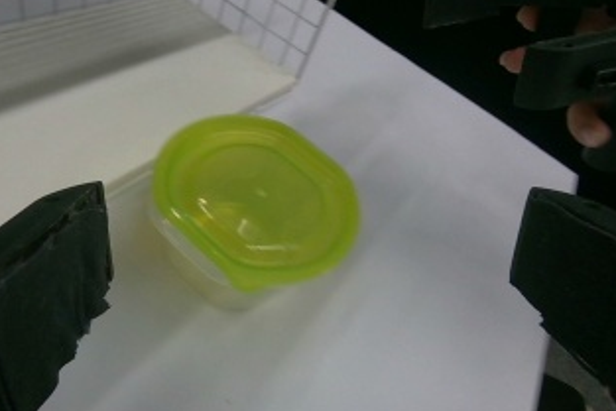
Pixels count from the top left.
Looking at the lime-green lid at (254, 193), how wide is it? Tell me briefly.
Measured across, the lime-green lid at (254, 193) comes to 4.0 in.
